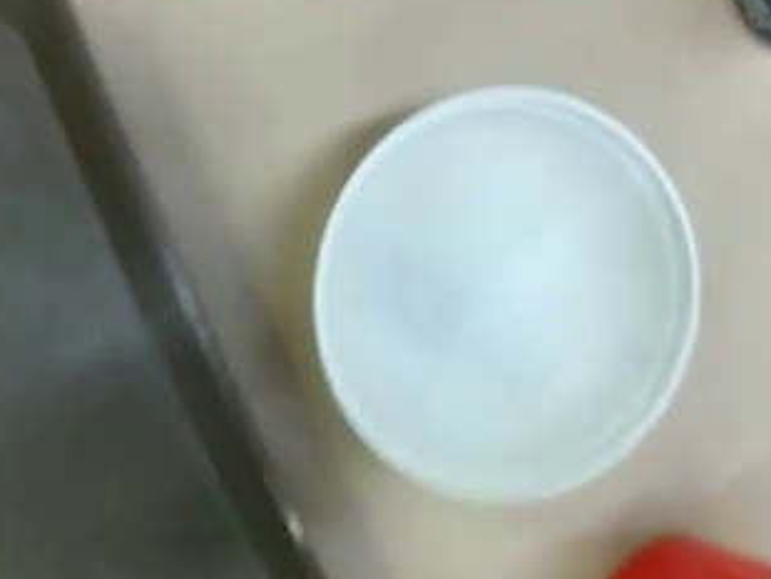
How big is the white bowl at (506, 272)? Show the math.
Real size ≈ 13.6 cm
Edges: (506, 88), (506, 500)
Size in pixels = 500 - 88 = 412 px
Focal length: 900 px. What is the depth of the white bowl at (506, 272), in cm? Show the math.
Distance from the camera = focal length * real size / size in pixels = 900 * 13.6 / 412 = 29.7 cm
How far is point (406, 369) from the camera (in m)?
0.299
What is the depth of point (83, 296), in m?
0.269
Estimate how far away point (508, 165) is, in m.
0.294
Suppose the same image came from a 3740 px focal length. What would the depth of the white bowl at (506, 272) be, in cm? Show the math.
Distance from the camera = focal length * real size / size in pixels = 3740 * 13.6 / 412 = 123.5 cm
